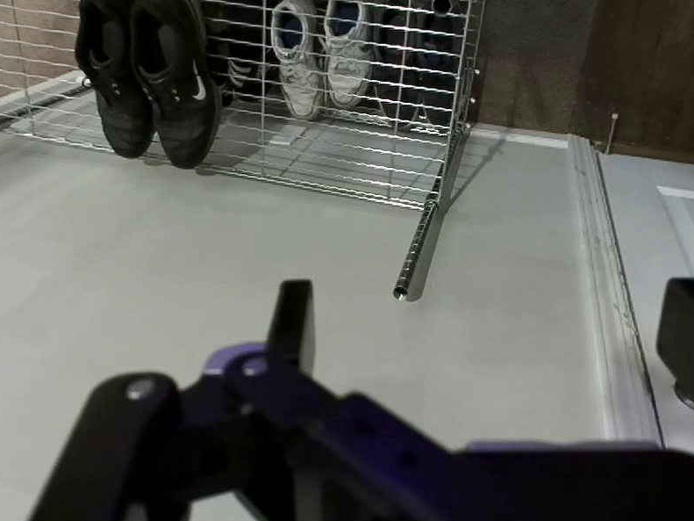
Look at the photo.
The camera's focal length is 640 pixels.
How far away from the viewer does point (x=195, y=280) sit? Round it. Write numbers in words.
Ninety-four centimetres
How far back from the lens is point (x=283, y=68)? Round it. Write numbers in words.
One hundred forty-five centimetres
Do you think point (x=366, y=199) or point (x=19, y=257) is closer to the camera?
Point (x=19, y=257)
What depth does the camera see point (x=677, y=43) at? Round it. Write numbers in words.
One hundred thirty-seven centimetres
